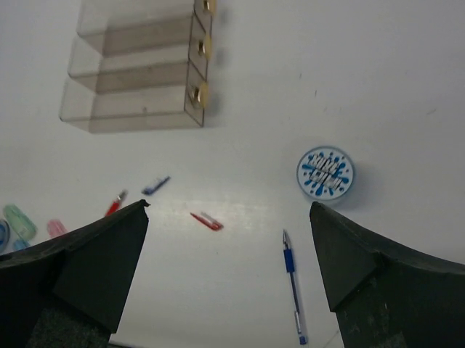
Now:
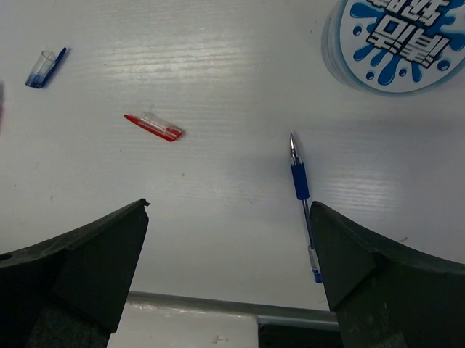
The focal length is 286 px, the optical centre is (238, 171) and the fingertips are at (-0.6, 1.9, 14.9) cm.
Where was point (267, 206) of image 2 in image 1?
[267, 278]
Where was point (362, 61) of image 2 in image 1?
[308, 186]
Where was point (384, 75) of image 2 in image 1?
[318, 192]
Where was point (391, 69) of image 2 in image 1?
[320, 189]
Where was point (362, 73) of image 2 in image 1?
[308, 190]
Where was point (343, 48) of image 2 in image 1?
[299, 180]
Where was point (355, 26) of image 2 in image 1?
[304, 172]
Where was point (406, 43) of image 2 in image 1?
[325, 180]
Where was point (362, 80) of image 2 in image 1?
[308, 193]
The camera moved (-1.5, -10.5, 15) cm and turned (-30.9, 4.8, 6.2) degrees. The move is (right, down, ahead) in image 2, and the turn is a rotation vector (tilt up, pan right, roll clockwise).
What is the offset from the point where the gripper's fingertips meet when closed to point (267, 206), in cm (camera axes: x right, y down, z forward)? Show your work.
In image 1: (267, 278)
Lens distortion: small
Without the rotation = (267, 278) rotated by (30.9, -4.8, -6.2) degrees = (244, 116)
Parallax in y = 116 − 206 = -90 px
Pixels from centre = 116 − 171 = -55 px
Depth = (focal length × move down − pixels from centre × move ahead) / parallax = (286 × (-10.5) − (-55) × 15) / (-90) = (-3003 − (-825)) / (-90) = -2178 / (-90) = 24.2 cm
Right of the camera = (x − centre x) × depth / focal length = (267 − 238) × 24.2 / 286 = 2.5 cm
Down from the camera = (y − centre y) × depth / focal length = (206 − 171) × 24.2 / 286 = 3.0 cm
From the fingertips = (right, down, depth) − fingertips = (2.5, 3.0, 24.2) − (-0.6, 1.9, 14.9) = (3.1, 1.1, 9.3) cm
Between the fingers? no
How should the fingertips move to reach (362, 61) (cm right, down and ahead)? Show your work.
In image 1: (308, 186)
Lens distortion: small
Without the rotation = (308, 186) rotated by (30.9, -4.8, -6.2) degrees = (282, 13)
Parallax in x = 282 − 362 = -80 px
Pixels from centre = 282 − 238 = 44 px
Depth = (focal length × move right − pixels from centre × move ahead) / parallax = (286 × (-1.5) − 44 × 15) / (-80) = (-429 − 660) / (-80) = -1089 / (-80) = 13.6 cm
Right of the camera = (x − centre x) × depth / focal length = (362 − 238) × 13.6 / 286 = 5.9 cm
Down from the camera = (y − centre y) × depth / focal length = (61 − 171) × 13.6 / 286 = -5.2 cm
From the fingertips = (right, down, depth) − fingertips = (5.9, -5.2, 13.6) − (-0.6, 1.9, 14.9) = (6.5, -7.1, -1.3) cm
Between the fingers? no
